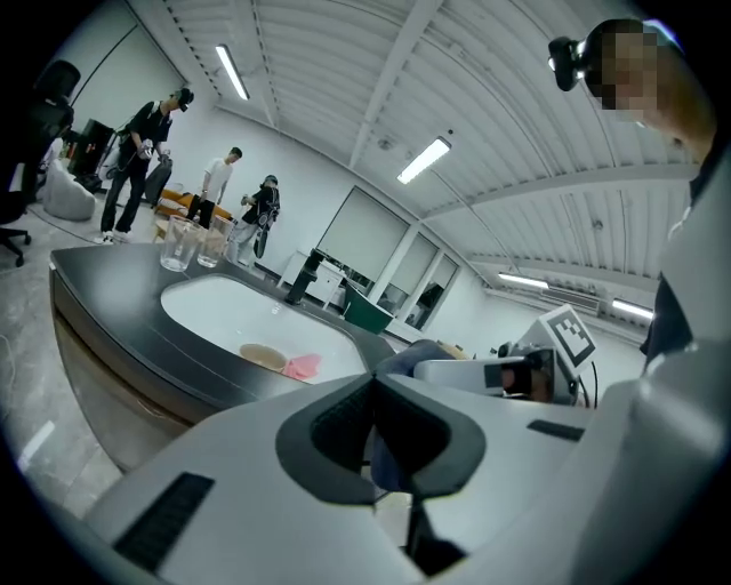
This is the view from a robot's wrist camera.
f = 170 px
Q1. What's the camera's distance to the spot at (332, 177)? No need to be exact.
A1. 323 cm

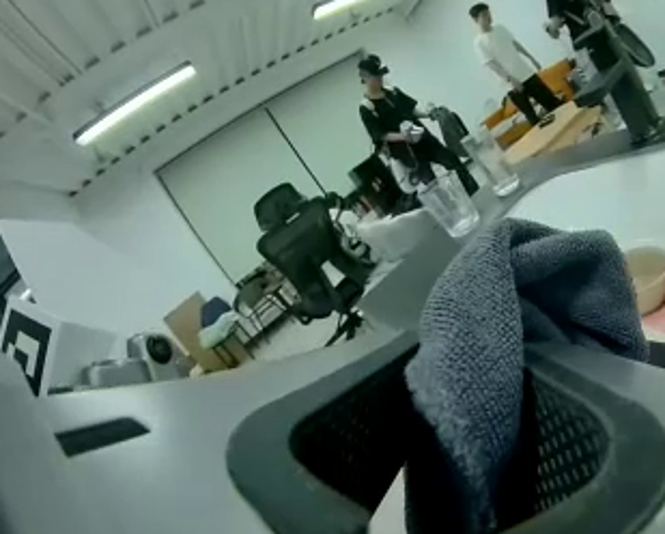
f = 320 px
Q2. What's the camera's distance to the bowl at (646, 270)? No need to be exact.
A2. 29 cm

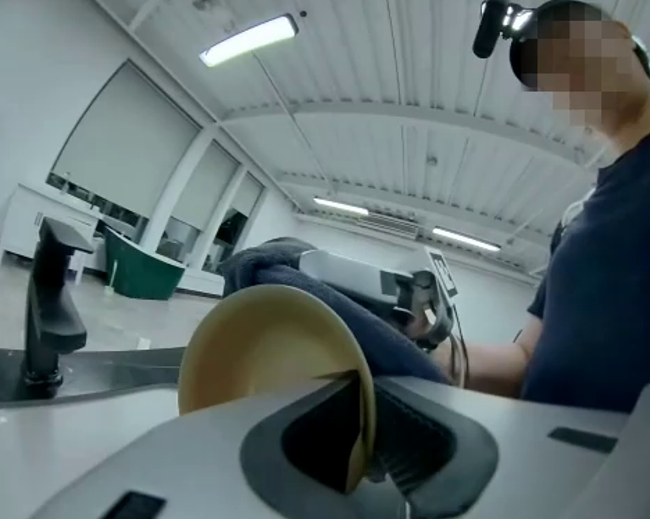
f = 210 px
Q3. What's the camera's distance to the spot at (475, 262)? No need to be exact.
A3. 369 cm

